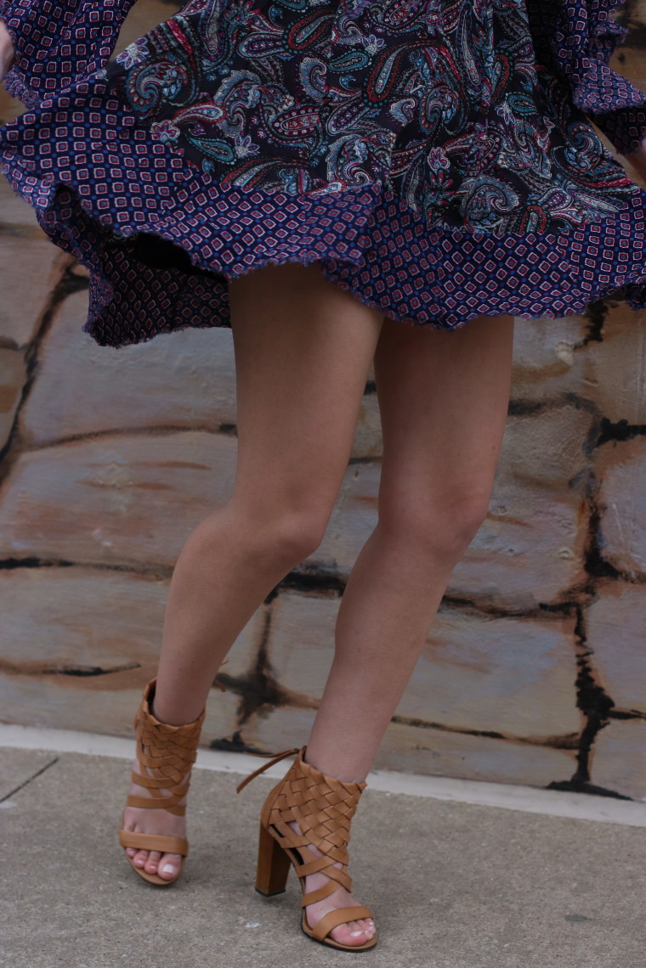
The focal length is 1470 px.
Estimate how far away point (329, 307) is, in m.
1.632
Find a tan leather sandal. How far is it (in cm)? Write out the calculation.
Location: (160, 775)
Edges: (156, 680), (156, 884)
Apparent span = 884 − 680 = 204 px
Physical span ≈ 26.0 cm
Depth = focal length × physical span ÷ apparent span = 1470 × 26.0 ÷ 204 = 187.4 cm
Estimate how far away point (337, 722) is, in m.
1.795
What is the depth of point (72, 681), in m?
2.384
